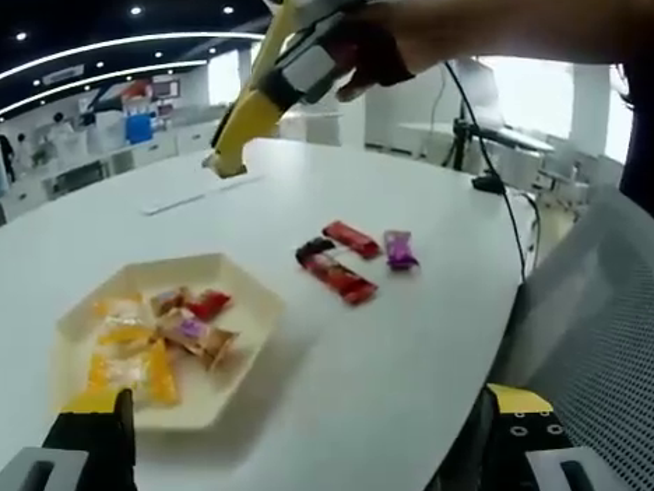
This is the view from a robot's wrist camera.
A straight line from the spot at pixel (187, 118) to the purple-wrapped sweet at (398, 249) would be 181.8 in long.
Of the spot at pixel (187, 118) and the purple-wrapped sweet at (398, 249), the camera is closer to the purple-wrapped sweet at (398, 249).
The spot at pixel (165, 51) sits 180.5 in from the camera.
A string stretched from the spot at pixel (144, 48) to the spot at pixel (165, 51) would measure 22.1 in.
The picture puts the spot at pixel (99, 363) at a depth of 6.4 in.
Of the spot at pixel (482, 41) and the spot at pixel (144, 48), the one in front from the camera's view is the spot at pixel (482, 41).
